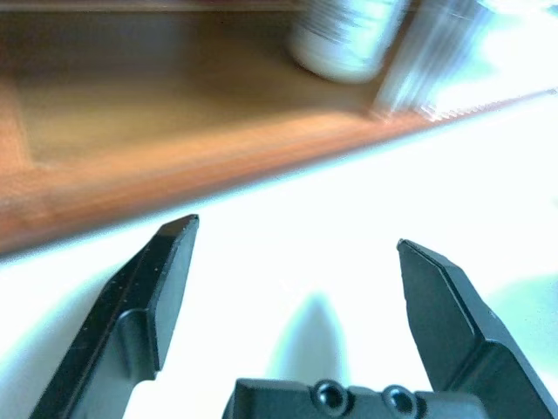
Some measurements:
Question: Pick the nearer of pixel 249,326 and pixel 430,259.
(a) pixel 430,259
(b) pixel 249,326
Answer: a

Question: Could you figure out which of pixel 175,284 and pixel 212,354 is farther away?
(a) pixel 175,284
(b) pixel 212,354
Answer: b

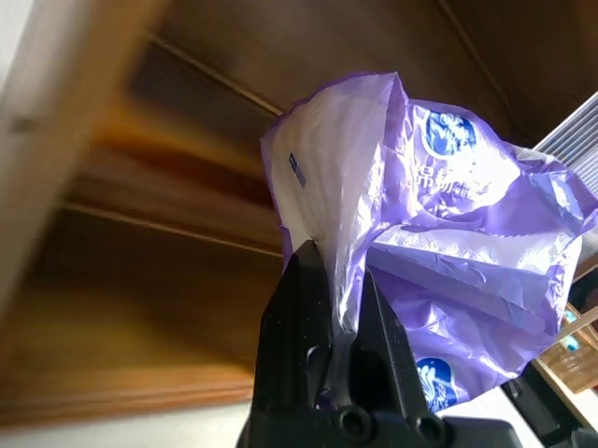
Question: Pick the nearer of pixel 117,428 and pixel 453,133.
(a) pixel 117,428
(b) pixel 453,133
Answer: b

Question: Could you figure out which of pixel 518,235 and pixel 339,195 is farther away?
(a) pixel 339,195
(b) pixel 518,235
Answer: b

